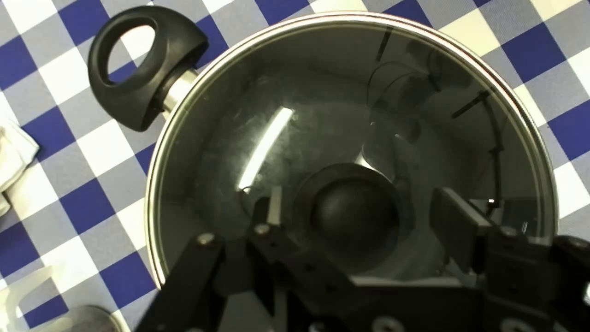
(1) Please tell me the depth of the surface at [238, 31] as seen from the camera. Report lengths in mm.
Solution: 323 mm
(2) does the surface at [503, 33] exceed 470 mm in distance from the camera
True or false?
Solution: False
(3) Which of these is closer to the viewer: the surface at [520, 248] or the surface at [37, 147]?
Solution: The surface at [520, 248]
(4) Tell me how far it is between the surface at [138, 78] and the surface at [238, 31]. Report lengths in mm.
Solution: 138 mm
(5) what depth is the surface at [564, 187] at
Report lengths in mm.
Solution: 306 mm
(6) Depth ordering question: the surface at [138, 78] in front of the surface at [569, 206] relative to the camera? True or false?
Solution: True
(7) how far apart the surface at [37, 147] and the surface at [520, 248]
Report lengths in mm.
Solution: 385 mm
